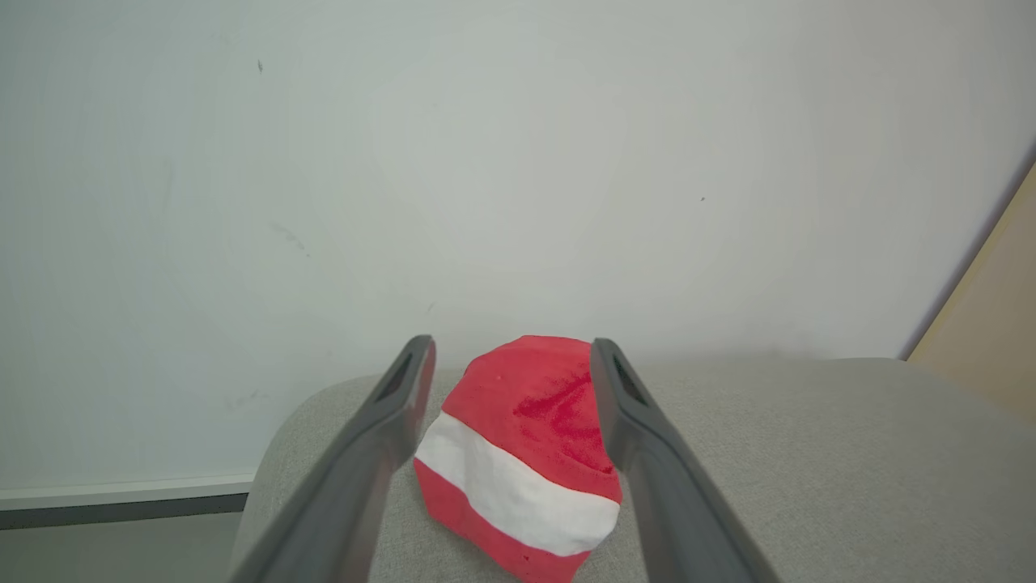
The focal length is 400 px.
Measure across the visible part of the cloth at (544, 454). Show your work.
True span: about 12.2 cm
Endpoints: (453, 389), (618, 508)
Span in pixels = sqrt((618 - 453)^2 + (508 - 389)^2) = 203 px
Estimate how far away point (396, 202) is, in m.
0.442
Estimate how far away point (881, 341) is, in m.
0.897
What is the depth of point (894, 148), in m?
0.609
